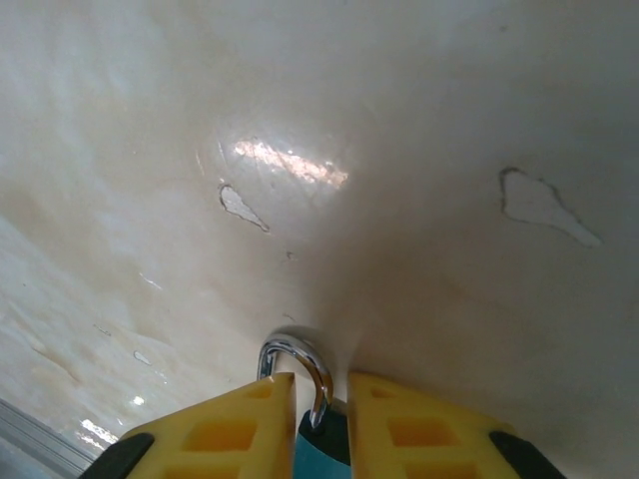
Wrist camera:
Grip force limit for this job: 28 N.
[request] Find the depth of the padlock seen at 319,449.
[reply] The depth is 9.2 centimetres.
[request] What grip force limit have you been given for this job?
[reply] 28 N
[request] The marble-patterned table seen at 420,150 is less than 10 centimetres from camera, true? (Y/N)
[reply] Y
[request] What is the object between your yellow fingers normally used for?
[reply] It is normally used to lock things such as doors, lockers or gates shut.
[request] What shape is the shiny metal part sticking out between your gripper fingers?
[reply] A curved U shape
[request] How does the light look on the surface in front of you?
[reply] Bright glare in spots, with shadow near the gripper
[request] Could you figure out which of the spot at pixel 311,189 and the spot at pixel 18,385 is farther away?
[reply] I think the spot at pixel 18,385.
